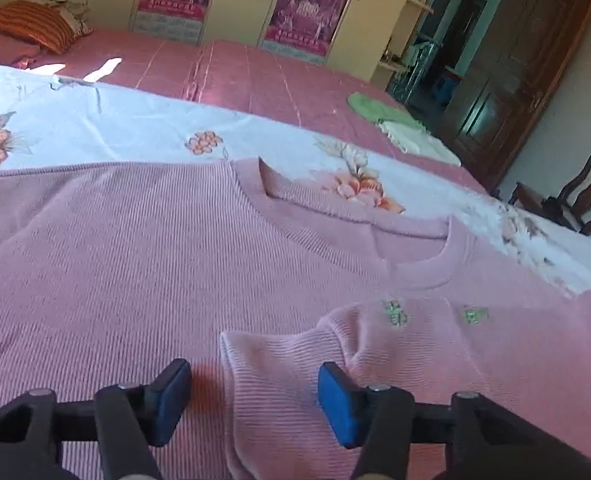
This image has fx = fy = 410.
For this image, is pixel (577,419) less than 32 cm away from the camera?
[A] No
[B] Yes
B
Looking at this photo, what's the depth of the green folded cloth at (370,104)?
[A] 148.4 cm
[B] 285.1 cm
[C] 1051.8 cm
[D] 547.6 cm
A
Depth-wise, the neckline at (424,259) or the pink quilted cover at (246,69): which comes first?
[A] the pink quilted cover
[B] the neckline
B
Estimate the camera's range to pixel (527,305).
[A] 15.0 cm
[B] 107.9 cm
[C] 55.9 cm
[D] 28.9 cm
D
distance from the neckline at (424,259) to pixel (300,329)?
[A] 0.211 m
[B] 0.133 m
B
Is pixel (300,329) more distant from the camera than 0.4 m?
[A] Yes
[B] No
B
